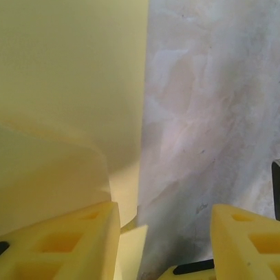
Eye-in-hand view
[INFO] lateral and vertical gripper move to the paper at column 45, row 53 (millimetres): 30 to the left / 57 up
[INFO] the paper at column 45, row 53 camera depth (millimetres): 66
